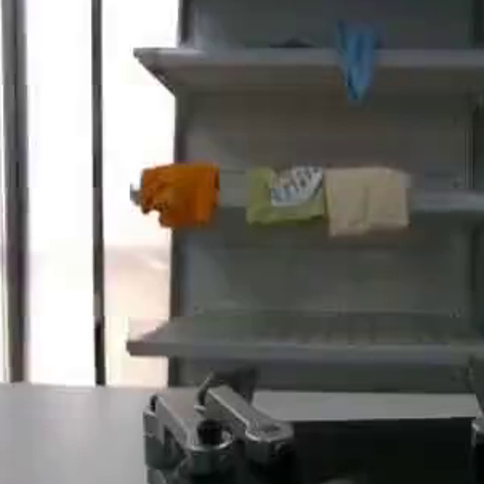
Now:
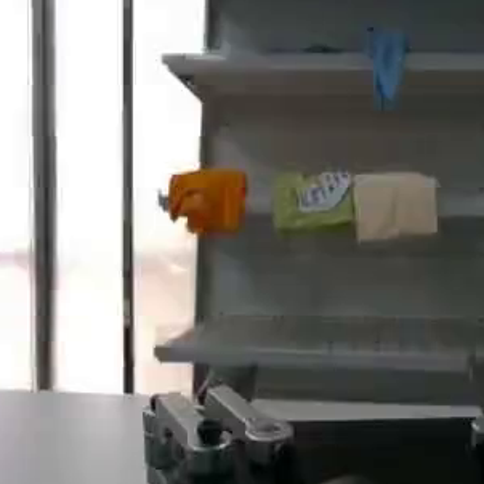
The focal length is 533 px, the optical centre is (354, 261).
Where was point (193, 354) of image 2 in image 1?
[167, 349]
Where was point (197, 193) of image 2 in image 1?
[169, 187]
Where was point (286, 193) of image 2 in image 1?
[258, 187]
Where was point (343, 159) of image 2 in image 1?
[316, 154]
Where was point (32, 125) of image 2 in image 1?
[3, 119]
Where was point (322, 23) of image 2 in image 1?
[296, 18]
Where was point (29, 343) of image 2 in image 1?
[1, 340]
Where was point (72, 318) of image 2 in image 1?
[46, 314]
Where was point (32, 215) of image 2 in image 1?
[4, 211]
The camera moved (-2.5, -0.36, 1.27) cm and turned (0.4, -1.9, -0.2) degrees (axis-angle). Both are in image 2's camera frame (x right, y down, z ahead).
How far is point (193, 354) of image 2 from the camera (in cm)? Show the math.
Match in image 1: (167, 349)
Lens distortion: small
Corrected for the turn = (167, 349) rotated by (-0.4, 1.9, 0.2) degrees = (186, 351)
Parallax in x = 186 − 193 = -7 px, too small to triangulate
Depth ≈ 126.8 cm
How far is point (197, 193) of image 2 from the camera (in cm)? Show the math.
Match in image 1: (169, 187)
Lens distortion: small
Corrected for the turn = (169, 187) rotated by (-0.4, 1.9, 0.2) degrees = (189, 191)
Parallax in x = 189 − 197 = -8 px, too small to triangulate
Depth ≈ 125.0 cm
